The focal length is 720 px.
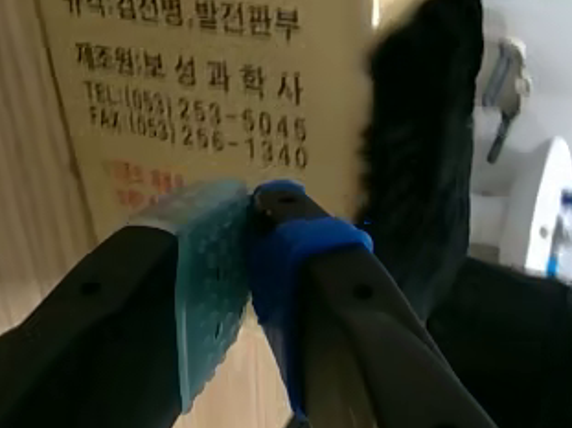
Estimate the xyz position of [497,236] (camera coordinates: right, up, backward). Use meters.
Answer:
(0.644, -0.066, -2.168)

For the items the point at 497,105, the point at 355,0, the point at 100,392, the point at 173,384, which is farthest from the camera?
the point at 497,105

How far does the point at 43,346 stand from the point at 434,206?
0.431ft

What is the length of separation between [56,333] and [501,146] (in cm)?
247.3

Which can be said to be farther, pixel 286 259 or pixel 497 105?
pixel 497 105

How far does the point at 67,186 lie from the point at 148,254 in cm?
14.7

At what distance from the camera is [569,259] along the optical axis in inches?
90.44

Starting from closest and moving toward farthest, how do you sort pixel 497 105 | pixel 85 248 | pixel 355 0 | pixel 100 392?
pixel 100 392 < pixel 355 0 < pixel 85 248 < pixel 497 105

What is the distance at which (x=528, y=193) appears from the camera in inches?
81.48

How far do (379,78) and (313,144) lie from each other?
2.6 cm

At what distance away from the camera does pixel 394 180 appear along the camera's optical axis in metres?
0.174

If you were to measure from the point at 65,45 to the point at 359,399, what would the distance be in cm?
16.1

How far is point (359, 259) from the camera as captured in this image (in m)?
0.100

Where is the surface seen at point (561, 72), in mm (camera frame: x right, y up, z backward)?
(854, 439, -2175)

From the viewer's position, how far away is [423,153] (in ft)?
0.579

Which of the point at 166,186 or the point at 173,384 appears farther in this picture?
the point at 166,186

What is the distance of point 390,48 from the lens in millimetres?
165

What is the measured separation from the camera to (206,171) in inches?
8.05

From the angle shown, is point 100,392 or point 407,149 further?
point 407,149

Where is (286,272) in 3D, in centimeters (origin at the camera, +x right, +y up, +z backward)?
(0.0, -0.8, -10.3)

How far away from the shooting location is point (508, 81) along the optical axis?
6.807 feet

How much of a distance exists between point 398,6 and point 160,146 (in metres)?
0.079

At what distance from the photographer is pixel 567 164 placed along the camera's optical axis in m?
2.239
